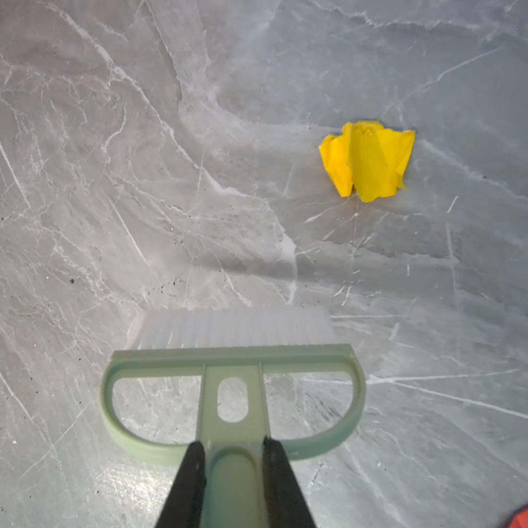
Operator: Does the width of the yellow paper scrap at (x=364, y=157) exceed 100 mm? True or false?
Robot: false
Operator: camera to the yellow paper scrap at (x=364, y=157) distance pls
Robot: 206 mm
